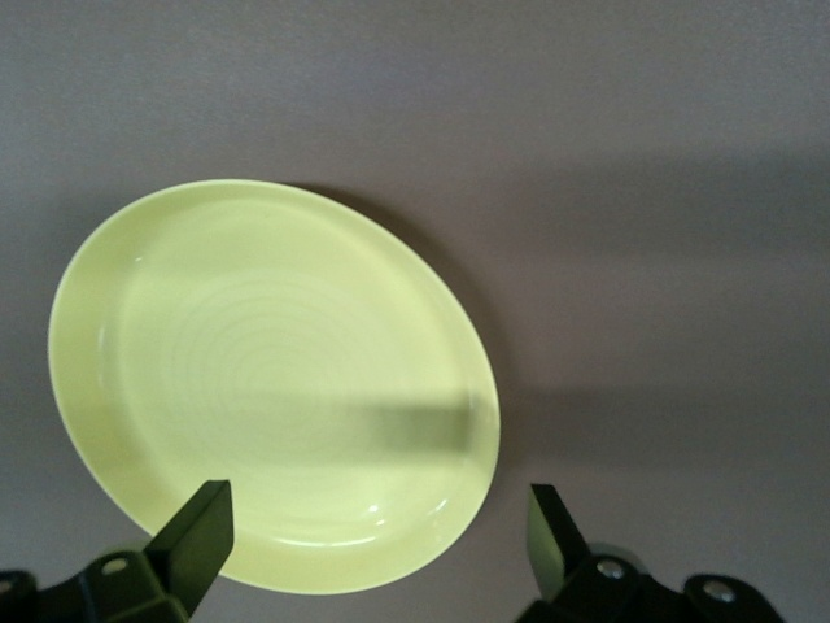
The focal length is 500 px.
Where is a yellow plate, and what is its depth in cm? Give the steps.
Pixel: (249, 336)
Edge pixels: (67, 267), (482, 501)
Apparent span = sqrt((482 - 67)^2 + (501 - 267)^2) = 476 px
Real span ≈ 18.3 cm
Depth = focal length * real span / apparent span = 500 * 18.3 / 476 = 19.2 cm
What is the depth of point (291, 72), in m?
0.168
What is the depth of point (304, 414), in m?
0.212
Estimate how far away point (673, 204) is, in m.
0.164
